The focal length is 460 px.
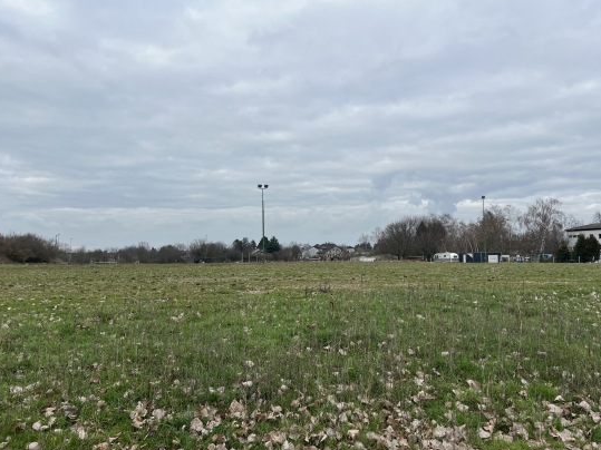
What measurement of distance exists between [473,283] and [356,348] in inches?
455

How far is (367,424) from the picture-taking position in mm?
5691

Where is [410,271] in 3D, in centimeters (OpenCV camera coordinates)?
(779, 328, 3207)

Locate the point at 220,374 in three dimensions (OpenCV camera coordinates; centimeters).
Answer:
(-121, 228, 696)

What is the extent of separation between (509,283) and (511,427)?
14159mm

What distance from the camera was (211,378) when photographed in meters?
6.81

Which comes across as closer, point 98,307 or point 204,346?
point 204,346

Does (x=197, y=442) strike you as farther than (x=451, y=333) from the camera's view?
No

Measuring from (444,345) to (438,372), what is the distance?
111cm

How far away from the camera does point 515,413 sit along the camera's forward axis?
6000mm

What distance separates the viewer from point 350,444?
522 centimetres

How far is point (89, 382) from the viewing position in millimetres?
6608

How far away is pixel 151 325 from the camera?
990 centimetres

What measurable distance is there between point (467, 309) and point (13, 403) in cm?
973

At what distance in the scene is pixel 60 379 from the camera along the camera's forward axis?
21.9ft

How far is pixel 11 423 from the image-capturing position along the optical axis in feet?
17.5

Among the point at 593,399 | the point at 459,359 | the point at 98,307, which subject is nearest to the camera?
the point at 593,399

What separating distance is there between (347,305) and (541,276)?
1658 centimetres

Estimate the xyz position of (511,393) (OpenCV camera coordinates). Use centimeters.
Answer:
(307, 246, 660)

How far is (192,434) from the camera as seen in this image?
5.36 m

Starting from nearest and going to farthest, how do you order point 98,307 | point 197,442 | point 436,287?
point 197,442
point 98,307
point 436,287

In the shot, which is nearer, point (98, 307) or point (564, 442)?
point (564, 442)

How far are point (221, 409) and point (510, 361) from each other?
488 cm
